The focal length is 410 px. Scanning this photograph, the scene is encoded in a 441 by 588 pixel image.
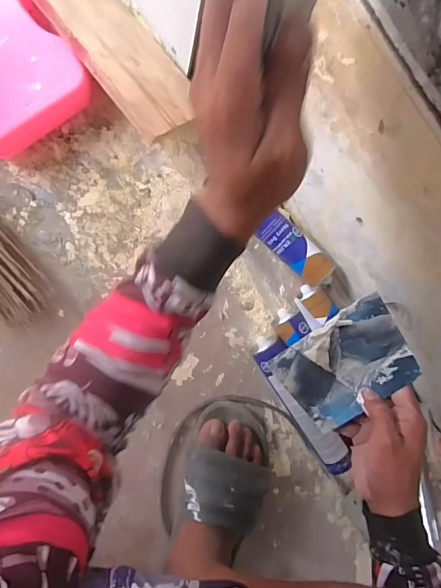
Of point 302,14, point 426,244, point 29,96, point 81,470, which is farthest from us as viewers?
point 29,96

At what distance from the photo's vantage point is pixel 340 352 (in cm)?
45.5

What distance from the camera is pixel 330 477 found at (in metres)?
0.618

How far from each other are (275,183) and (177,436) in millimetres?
450

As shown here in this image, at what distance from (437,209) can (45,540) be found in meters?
0.374

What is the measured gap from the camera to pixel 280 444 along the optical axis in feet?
2.008

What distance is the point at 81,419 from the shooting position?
307 millimetres

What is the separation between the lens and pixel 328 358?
0.456 metres

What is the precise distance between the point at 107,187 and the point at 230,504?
17.91 inches

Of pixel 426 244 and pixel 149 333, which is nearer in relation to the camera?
pixel 149 333

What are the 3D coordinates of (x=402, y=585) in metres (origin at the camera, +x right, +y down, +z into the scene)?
(0.174, 0.279, 0.391)

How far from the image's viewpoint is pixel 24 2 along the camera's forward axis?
1.686 feet

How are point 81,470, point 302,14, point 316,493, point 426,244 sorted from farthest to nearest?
point 316,493 → point 426,244 → point 81,470 → point 302,14

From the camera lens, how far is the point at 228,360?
59.9 centimetres

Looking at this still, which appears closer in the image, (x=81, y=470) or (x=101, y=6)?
(x=81, y=470)

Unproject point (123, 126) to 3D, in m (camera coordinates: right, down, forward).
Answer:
(-0.136, -0.235, 0.575)

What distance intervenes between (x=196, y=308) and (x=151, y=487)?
37.6 cm

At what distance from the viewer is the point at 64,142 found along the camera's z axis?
0.558 m

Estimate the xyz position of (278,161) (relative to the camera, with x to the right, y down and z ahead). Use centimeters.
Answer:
(3.2, -7.2, 22.5)

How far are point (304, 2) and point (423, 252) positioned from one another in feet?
0.948

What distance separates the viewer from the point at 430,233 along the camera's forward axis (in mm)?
382

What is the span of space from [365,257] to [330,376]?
154 millimetres

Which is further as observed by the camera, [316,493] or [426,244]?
[316,493]
